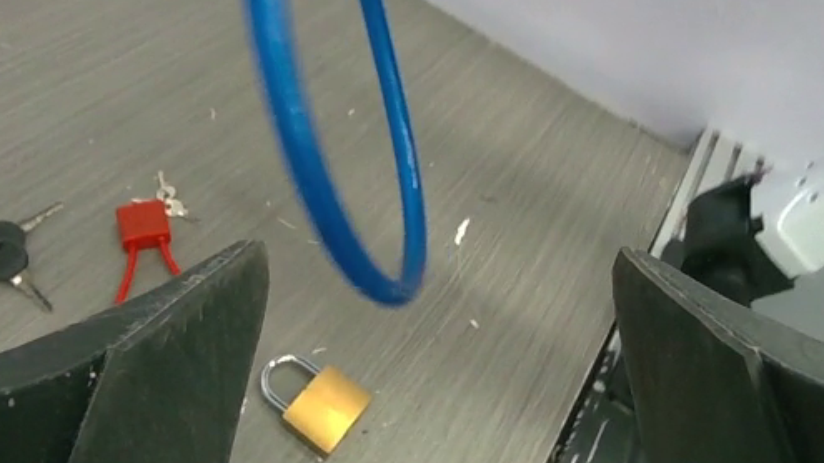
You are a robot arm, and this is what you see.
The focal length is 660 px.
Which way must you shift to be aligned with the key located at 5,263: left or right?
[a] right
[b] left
[b] left
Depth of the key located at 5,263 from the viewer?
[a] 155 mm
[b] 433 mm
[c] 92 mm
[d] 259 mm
[b] 433 mm
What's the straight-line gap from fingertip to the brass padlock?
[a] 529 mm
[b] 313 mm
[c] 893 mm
[b] 313 mm
